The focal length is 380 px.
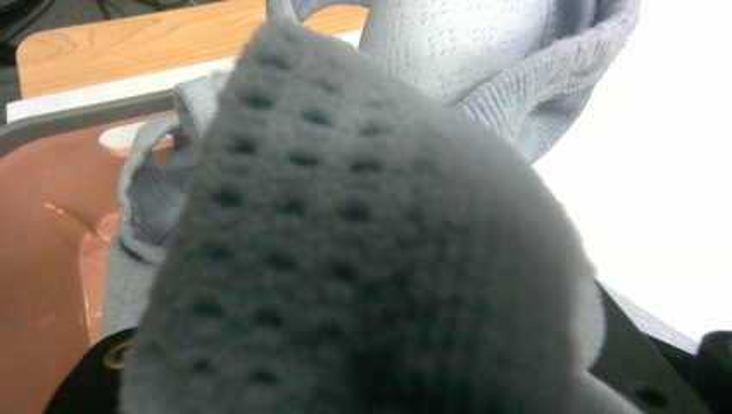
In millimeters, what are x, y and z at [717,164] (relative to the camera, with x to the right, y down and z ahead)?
(319, -39, 338)

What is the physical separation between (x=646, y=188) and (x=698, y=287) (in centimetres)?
8.5

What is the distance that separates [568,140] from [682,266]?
0.430 ft

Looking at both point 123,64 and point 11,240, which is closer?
point 11,240

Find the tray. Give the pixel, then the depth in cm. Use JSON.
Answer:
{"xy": [44, 259], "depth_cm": 20.0}

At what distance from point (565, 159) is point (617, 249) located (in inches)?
3.27

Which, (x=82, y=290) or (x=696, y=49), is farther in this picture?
(x=696, y=49)

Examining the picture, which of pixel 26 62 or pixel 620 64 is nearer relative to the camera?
pixel 26 62

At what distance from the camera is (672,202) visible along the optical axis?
31.4 centimetres

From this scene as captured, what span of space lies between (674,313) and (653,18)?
342mm

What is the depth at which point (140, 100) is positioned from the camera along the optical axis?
18.9 cm

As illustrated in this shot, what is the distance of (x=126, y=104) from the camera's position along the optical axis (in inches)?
7.36

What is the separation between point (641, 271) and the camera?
0.928 feet

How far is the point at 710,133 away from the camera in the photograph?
13.91 inches

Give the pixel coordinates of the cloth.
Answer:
(363, 233)

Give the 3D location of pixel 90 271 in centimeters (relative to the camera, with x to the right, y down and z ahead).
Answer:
(-17.1, 4.0, 23.0)

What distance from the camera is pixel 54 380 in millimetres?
178

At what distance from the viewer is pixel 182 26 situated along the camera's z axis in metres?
0.36

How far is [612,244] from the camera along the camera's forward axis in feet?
0.95
